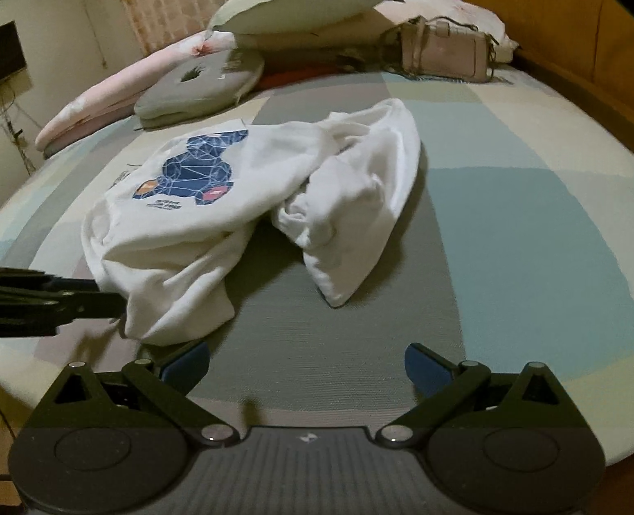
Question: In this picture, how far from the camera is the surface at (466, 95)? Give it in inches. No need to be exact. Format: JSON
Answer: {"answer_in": 18}

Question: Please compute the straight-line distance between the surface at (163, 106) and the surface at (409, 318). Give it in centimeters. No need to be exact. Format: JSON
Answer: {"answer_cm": 66}

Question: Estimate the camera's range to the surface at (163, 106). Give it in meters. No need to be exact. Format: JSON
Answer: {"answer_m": 0.56}

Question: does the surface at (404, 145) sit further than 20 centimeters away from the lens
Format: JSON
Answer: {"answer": true}

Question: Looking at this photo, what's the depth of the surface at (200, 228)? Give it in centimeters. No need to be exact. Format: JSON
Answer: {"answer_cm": 19}

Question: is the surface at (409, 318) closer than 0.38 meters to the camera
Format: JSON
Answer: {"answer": true}

